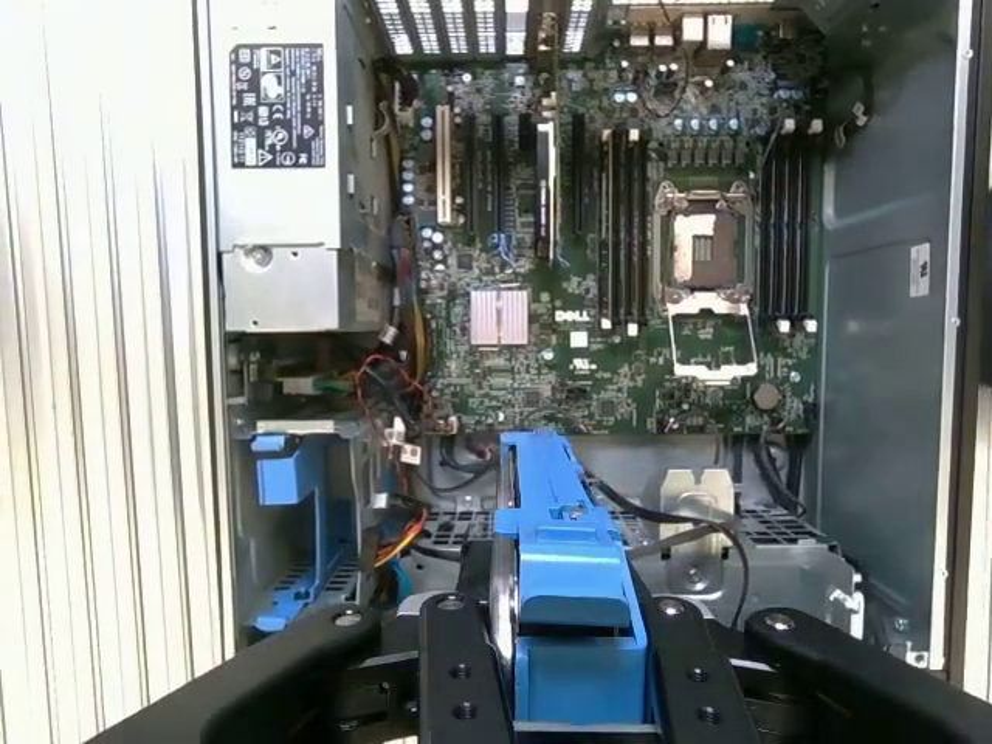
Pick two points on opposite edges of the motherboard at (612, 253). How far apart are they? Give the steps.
True size ≈ 29.9 cm
Endpoints: (607, 38), (617, 433)
Apparent size = √((617 − 607)² + (433 − 38)²) = 395 px
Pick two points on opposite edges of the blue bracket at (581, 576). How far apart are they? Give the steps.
True size ≈ 1.7 cm
Endpoints: (520, 584), (629, 571)
Apparent size = √((629 − 520)² + (584 − 571)²) = 110 px
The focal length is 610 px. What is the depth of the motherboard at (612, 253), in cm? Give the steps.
Depth = focal length × true size ÷ apparent size = 610 × 29.9 ÷ 395 = 46.2 cm
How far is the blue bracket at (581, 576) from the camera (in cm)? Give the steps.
Depth = focal length × true size ÷ apparent size = 610 × 1.7 ÷ 110 = 9.4 cm
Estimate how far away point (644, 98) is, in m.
0.456
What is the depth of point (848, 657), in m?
0.091
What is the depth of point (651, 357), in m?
0.474
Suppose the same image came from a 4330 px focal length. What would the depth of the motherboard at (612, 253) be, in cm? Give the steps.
Depth = focal length × true size ÷ apparent size = 4330 × 29.9 ÷ 395 = 327.8 cm
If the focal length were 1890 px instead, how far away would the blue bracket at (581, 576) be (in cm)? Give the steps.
Depth = focal length × true size ÷ apparent size = 1890 × 1.7 ÷ 110 = 29.2 cm
